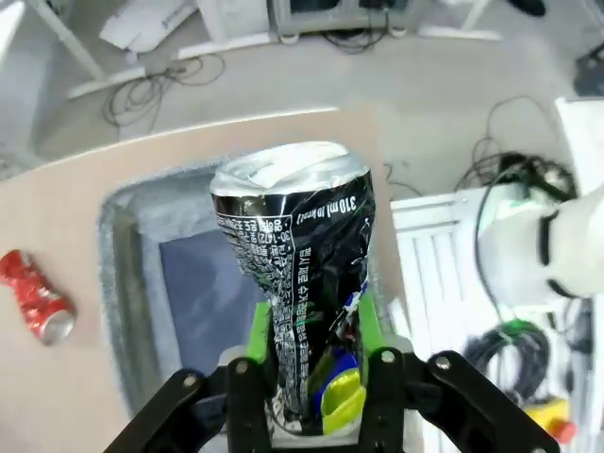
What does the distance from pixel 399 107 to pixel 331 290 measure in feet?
4.22

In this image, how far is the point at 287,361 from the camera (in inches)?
4.68

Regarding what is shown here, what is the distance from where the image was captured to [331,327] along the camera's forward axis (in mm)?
118

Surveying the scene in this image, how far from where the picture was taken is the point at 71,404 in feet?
1.01

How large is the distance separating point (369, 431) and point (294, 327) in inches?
1.85

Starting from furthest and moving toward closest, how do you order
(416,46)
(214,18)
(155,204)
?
(416,46) > (214,18) > (155,204)

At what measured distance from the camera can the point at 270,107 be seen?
1.26 metres

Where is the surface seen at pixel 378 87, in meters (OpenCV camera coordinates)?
(0.303, -0.573, 1.256)

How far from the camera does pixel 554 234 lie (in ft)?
0.98

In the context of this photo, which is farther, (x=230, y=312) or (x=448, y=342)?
(x=448, y=342)

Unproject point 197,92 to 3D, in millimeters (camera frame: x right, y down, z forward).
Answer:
(-430, -569, 1283)

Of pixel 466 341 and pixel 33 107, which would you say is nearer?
pixel 466 341

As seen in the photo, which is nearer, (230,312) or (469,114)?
(230,312)

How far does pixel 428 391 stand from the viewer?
0.309 feet

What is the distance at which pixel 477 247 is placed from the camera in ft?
1.51

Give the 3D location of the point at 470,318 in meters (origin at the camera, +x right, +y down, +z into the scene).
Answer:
(0.247, 0.128, 0.453)

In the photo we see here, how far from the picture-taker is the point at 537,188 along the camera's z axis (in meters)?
0.42

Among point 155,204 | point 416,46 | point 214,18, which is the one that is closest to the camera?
point 155,204

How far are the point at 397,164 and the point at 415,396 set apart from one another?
3.877 feet

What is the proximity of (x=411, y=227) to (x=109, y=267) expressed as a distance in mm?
391

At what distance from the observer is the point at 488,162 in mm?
1188

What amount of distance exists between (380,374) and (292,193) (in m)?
0.06

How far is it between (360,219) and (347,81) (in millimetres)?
1309
